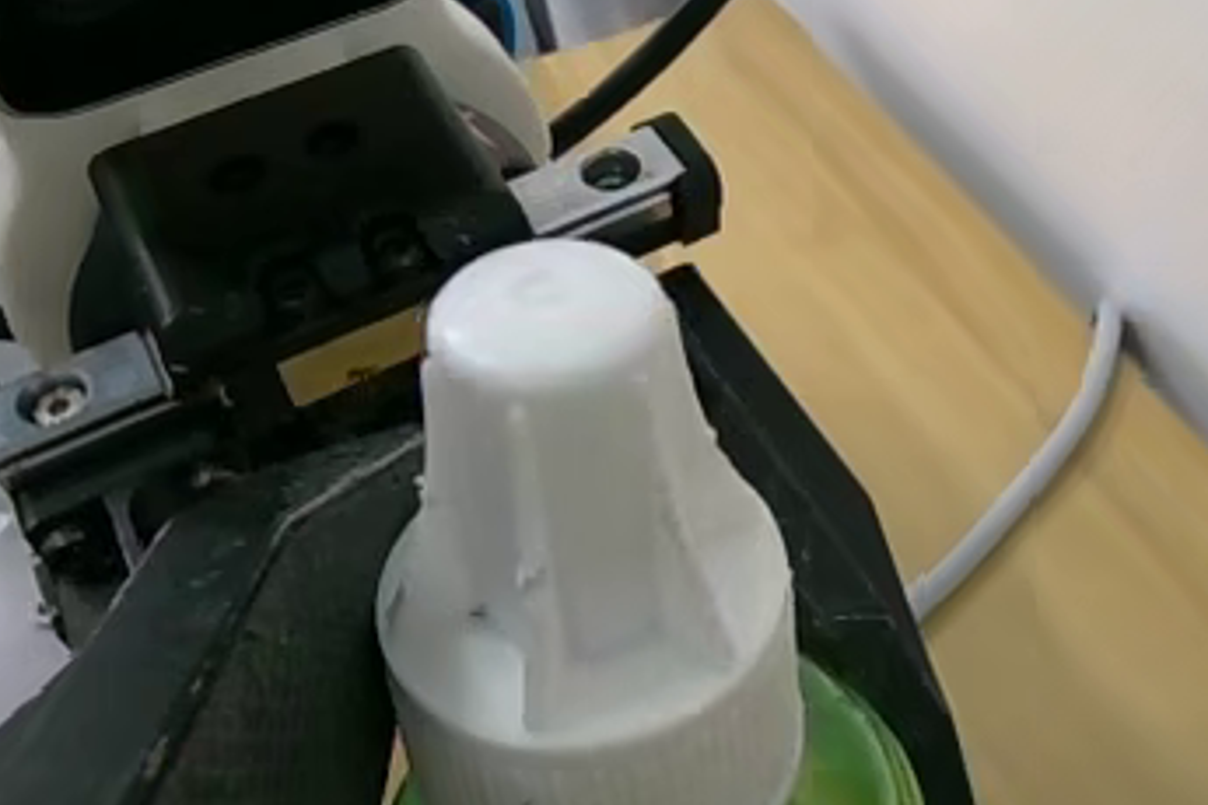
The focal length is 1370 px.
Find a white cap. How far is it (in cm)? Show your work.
Position in the image: (565, 551)
Edges: (380, 627), (779, 533)
Span in pixels = √((779 − 380)² + (627 − 533)²) = 410 px
Real span ≈ 2.5 cm
Depth = focal length × real span ÷ span in pixels = 1370 × 2.5 ÷ 410 = 8.4 cm
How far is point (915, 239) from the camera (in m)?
0.485
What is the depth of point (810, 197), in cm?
50.6
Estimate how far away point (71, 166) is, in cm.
13.3
